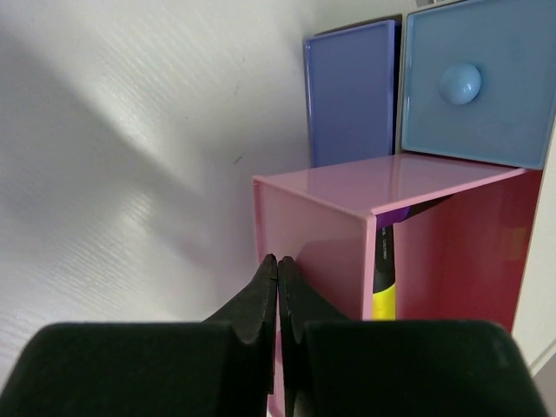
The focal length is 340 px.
- what depth is the point at <74, 219> at
In centimetres, please. A rough figure will do. Answer in JSON.
- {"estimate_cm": 19}
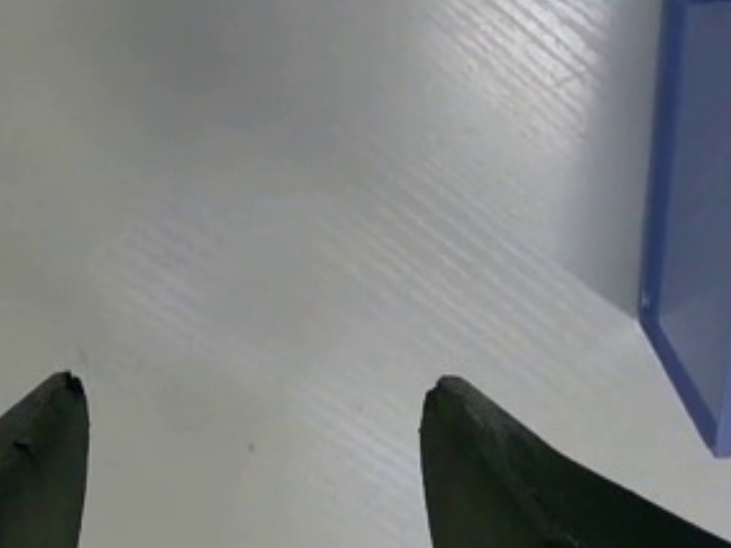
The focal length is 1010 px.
- what depth is the point at <39, 200> at
In centimetres, please. A rough figure will do. Answer in JSON.
- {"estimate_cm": 30}
